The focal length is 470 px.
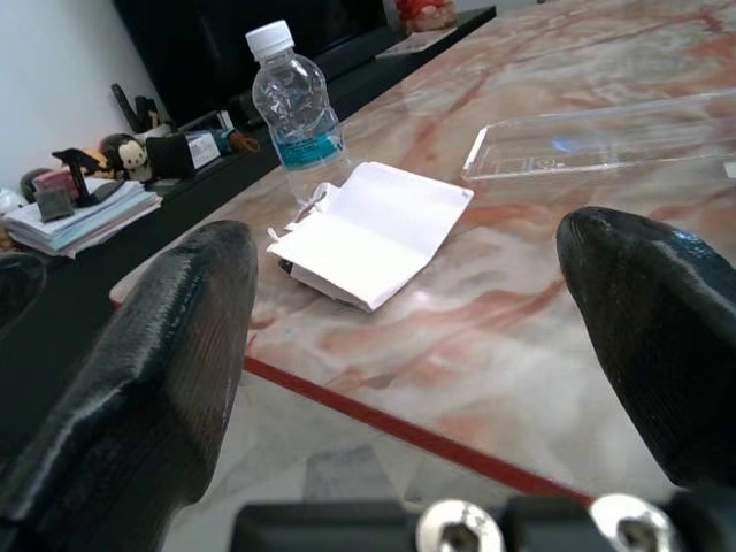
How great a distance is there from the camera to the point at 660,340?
6.7 centimetres

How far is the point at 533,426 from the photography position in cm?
17.8

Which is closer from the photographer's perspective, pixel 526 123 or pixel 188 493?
pixel 188 493

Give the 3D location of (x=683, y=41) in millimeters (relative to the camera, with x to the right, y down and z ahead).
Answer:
(321, -230, 470)

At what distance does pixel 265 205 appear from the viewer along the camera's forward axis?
1.428 ft

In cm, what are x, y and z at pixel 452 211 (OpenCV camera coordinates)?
(5.5, -3.7, 29.4)

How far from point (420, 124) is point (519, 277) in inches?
11.50

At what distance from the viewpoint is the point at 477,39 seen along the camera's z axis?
2.483 feet

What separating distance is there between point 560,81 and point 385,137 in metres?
0.188

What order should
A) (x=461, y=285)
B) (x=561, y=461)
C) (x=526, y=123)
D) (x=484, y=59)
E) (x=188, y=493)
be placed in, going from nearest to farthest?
(x=188, y=493) → (x=561, y=461) → (x=461, y=285) → (x=526, y=123) → (x=484, y=59)

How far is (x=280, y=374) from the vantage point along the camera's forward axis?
24.7 centimetres

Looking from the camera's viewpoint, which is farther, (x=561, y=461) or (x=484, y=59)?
(x=484, y=59)

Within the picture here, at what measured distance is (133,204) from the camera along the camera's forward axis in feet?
3.158

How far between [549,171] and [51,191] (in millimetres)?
972

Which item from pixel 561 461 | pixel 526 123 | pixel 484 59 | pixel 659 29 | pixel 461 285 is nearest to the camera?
pixel 561 461

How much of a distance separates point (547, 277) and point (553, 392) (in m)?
0.074

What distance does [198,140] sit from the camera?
3.663 ft

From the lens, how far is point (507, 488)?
0.568ft

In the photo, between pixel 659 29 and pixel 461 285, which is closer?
pixel 461 285

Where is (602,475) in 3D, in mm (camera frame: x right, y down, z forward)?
(80, 69, 156)

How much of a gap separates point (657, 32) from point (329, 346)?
533 millimetres

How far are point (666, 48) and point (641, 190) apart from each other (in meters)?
0.291

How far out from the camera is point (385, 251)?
0.279m
